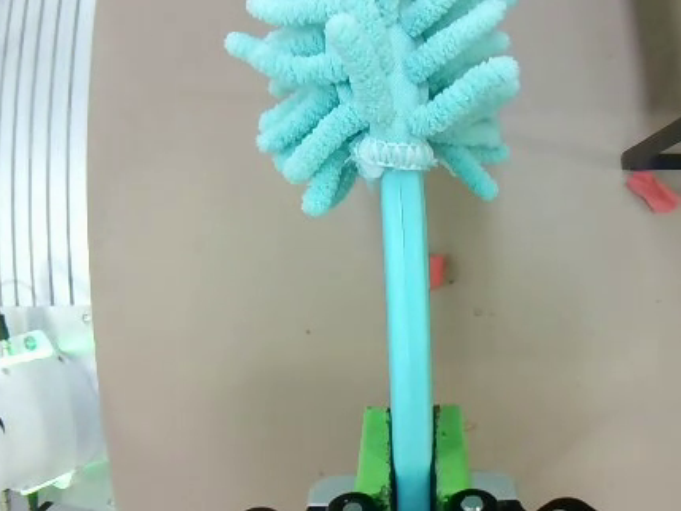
### Give the depth of pixel (405, 96) relative to the camera. Use cm. Return JSON.
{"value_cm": 11.7}

### how far apart pixel (240, 286) and pixel (405, 96)
Use cm. Return JSON.
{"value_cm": 25.1}

### What's the camera depth reading for pixel (627, 2), in cm? Return JSON.
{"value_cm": 30.3}

